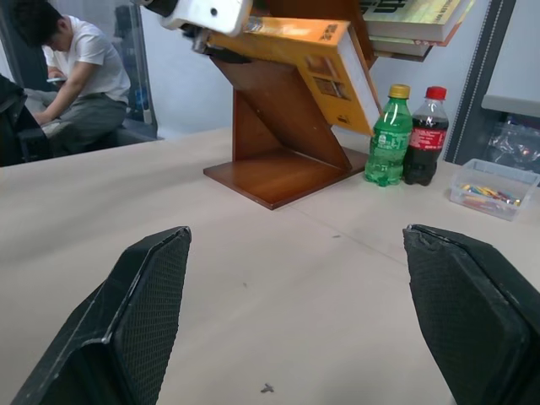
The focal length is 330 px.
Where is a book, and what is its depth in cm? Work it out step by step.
Pixel: (426, 20)
Opposite edges: (365, 21), (458, 21)
Size in the image = 458 − 365 = 93 px
Real size ≈ 11.5 cm
Distance = focal length × real size / size in the image = 330 × 11.5 / 93 = 40.8 cm
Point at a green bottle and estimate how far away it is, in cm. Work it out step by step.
Pixel: (392, 130)
Opposite edges: (380, 186), (402, 84)
Size in the image = √((402 − 380)² + (186 − 84)²) = 104 px
Real size ≈ 16.3 cm
Distance = focal length × real size / size in the image = 330 × 16.3 / 104 = 51.7 cm
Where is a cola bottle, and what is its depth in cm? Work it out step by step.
Pixel: (430, 120)
Opposite edges: (418, 183), (437, 87)
Size in the image = √((437 − 418)² + (183 − 87)²) = 98 px
Real size ≈ 15.6 cm
Distance = focal length × real size / size in the image = 330 × 15.6 / 98 = 52.5 cm
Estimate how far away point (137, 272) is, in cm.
7.2
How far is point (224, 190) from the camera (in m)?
0.521
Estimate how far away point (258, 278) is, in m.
0.344
